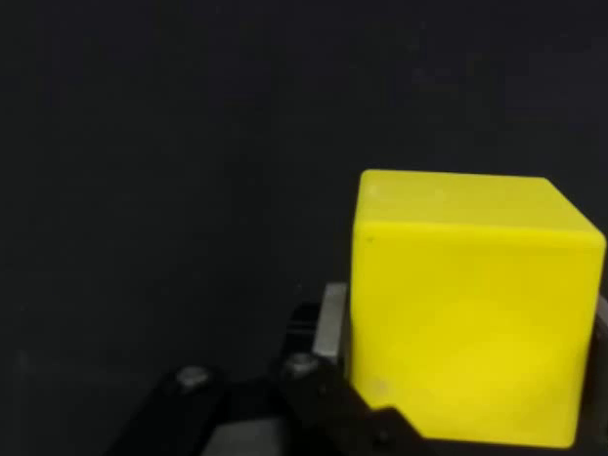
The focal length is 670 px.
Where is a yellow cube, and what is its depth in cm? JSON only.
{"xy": [478, 248], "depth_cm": 14.0}
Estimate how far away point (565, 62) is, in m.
0.25
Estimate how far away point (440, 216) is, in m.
0.15
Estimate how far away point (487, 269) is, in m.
0.14
